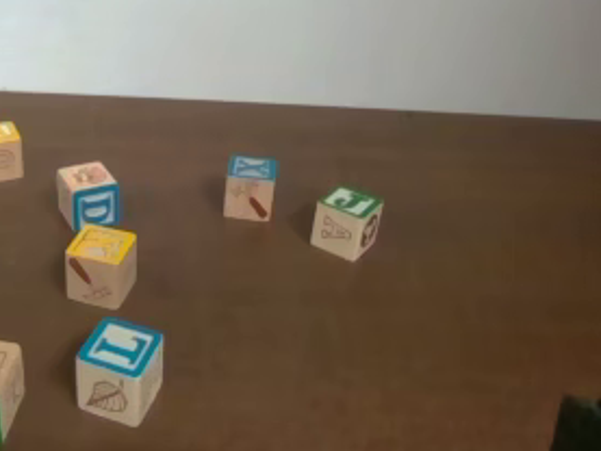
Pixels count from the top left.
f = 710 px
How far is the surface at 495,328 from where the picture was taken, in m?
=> 0.408
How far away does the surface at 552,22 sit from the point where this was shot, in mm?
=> 626
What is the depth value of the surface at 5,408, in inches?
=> 11.0
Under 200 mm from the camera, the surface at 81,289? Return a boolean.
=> false
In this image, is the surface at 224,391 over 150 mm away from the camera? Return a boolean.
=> true
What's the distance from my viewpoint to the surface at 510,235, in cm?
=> 49.3
